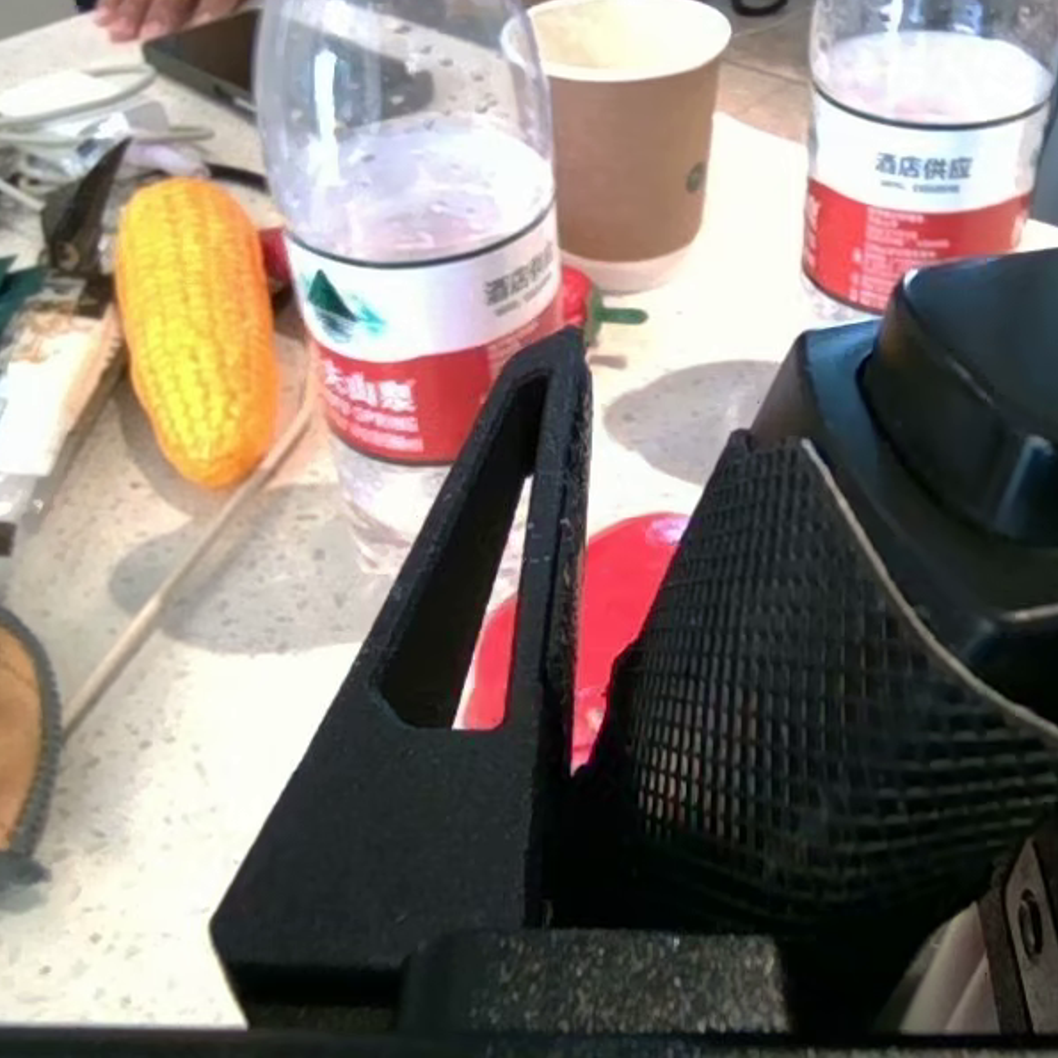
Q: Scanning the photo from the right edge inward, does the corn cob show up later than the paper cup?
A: yes
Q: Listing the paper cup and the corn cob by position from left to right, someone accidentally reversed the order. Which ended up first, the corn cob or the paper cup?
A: the paper cup
